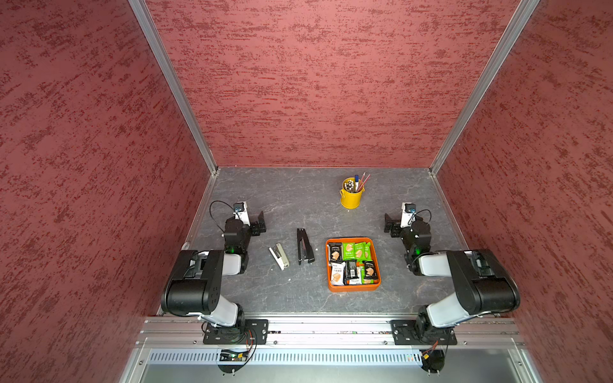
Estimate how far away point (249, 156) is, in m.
1.217
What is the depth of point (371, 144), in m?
1.151
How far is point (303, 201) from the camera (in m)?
1.102
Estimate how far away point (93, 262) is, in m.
0.586
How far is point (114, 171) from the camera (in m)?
0.650
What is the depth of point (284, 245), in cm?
95.8
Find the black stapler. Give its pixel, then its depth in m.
(306, 252), 0.911 m
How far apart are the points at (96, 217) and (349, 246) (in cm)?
79.0
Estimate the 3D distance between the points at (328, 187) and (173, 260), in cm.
74.0
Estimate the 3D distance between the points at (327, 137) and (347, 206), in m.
0.346
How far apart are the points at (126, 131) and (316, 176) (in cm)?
77.5
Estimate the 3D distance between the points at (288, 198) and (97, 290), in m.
0.706
